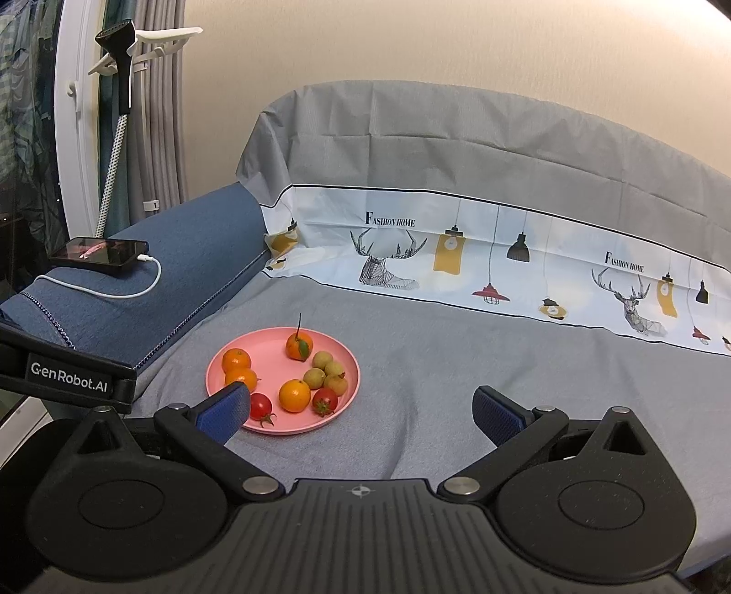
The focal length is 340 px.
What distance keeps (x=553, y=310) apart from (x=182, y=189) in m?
1.181

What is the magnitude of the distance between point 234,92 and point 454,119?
0.699 meters

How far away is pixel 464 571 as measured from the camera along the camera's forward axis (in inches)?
1.43

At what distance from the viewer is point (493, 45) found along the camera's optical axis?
670 mm

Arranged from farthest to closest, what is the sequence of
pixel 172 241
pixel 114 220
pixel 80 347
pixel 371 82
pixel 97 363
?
pixel 114 220, pixel 371 82, pixel 172 241, pixel 80 347, pixel 97 363

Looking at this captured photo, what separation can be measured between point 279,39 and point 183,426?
110.0 cm

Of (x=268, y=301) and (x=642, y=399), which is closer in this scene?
(x=642, y=399)

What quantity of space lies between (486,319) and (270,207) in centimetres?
51.2

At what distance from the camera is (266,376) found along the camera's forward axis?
0.436m

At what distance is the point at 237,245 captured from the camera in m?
0.621

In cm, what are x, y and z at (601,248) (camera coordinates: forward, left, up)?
(67.9, -58.5, 14.1)

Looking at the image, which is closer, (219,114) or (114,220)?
(114,220)

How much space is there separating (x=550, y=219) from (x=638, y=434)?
767 millimetres

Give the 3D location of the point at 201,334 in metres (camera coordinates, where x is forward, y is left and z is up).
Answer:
(0.487, 0.248, -0.044)

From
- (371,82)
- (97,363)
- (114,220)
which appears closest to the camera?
(97,363)

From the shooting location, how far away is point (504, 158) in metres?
0.669

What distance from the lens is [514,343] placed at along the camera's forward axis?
1.758ft

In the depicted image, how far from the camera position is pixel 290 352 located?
469 millimetres

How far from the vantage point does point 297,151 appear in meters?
0.732

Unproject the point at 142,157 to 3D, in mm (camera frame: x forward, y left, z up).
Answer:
(742, 611, 413)

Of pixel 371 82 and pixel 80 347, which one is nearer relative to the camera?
pixel 80 347

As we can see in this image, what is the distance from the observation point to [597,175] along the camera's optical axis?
0.633 meters

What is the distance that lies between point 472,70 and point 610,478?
97.1 centimetres
